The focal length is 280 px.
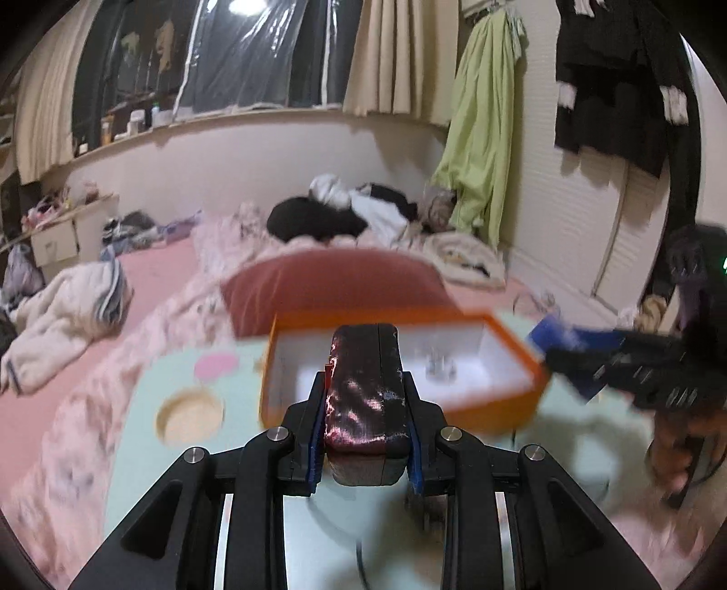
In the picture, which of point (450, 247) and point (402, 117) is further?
point (402, 117)

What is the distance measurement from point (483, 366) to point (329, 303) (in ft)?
0.700

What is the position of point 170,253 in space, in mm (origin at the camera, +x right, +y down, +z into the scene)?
(-811, -227, 966)

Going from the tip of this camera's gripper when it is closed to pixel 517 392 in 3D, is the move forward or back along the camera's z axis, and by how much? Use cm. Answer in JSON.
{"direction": "forward", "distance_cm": 5.6}

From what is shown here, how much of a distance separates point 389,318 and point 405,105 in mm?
1213

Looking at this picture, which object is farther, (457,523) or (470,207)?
(470,207)

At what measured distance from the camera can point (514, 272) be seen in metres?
1.020

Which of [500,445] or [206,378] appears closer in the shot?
[500,445]

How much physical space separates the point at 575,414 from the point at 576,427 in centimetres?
2.3

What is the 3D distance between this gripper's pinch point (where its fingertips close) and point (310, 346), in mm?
147

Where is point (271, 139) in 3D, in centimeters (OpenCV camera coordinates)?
(-43.0, -79.9, 110.9)

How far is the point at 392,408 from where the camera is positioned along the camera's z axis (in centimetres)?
7.9

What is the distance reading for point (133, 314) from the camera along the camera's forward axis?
60.3 centimetres

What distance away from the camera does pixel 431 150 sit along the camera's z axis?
130.4cm

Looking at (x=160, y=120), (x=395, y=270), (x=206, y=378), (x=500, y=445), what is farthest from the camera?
(x=160, y=120)

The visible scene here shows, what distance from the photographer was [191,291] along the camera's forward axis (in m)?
0.587

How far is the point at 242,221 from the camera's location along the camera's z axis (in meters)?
1.084

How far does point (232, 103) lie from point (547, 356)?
150.9 centimetres

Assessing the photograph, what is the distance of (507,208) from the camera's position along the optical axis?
1003 millimetres

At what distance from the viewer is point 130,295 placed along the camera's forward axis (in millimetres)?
666

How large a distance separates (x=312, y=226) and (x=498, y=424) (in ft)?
3.138

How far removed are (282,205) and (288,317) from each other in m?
0.943

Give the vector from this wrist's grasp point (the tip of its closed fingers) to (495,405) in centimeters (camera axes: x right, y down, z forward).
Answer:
(9.9, 3.8, 5.1)

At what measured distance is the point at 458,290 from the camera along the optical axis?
2.833 ft

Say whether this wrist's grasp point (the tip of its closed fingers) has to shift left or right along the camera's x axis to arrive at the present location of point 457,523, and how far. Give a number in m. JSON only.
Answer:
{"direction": "right", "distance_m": 0.020}

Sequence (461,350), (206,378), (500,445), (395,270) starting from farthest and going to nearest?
(395,270), (461,350), (206,378), (500,445)

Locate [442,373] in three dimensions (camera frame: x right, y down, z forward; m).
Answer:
(0.091, 0.075, 0.302)
